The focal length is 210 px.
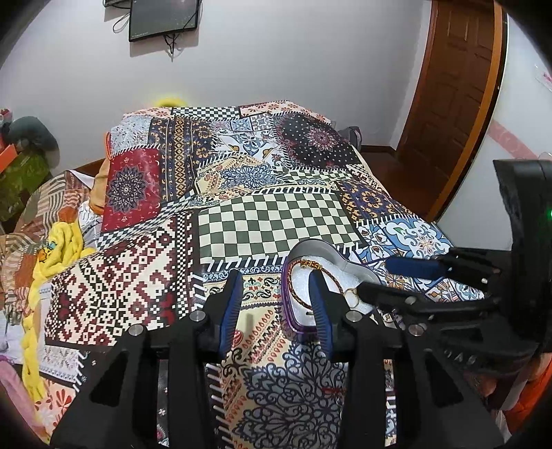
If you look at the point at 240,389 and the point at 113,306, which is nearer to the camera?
the point at 240,389

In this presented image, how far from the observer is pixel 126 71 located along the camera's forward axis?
2.499 ft

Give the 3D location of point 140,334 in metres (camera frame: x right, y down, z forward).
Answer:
(-0.052, 0.043, 0.060)

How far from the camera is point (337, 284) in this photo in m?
0.20

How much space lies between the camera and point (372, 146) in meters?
1.89

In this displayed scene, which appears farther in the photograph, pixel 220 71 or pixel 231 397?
pixel 220 71

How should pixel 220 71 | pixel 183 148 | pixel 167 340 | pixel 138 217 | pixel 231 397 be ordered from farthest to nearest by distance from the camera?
pixel 220 71
pixel 183 148
pixel 138 217
pixel 231 397
pixel 167 340

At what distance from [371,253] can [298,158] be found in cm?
39.5

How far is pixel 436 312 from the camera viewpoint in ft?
0.28

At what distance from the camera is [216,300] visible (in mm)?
92

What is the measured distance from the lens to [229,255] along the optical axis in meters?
0.23

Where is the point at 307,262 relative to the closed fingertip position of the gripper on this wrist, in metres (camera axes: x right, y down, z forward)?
(0.031, 0.004, 0.072)

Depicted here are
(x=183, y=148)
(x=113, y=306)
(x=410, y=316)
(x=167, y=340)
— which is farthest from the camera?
(x=183, y=148)

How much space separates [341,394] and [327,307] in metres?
0.11

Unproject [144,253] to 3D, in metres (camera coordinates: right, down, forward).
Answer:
(-0.148, 0.034, 0.204)

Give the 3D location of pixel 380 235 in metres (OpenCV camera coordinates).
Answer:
(0.150, 0.019, 0.282)

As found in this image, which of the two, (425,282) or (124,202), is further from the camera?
(124,202)

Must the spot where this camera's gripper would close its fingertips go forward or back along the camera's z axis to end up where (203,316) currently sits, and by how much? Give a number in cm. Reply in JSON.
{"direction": "back", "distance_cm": 5.5}

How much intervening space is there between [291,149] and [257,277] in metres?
0.46

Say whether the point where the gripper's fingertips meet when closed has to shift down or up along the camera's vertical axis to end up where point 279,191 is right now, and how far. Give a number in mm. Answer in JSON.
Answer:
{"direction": "up", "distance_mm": 80}

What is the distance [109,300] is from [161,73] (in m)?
1.30

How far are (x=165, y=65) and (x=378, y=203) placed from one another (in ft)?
4.32

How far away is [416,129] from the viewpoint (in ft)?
5.11

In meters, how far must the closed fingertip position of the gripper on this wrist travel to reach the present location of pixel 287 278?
0.05

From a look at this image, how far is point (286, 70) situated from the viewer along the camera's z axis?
3.759 ft

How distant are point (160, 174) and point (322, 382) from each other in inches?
19.88

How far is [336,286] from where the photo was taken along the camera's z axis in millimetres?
195
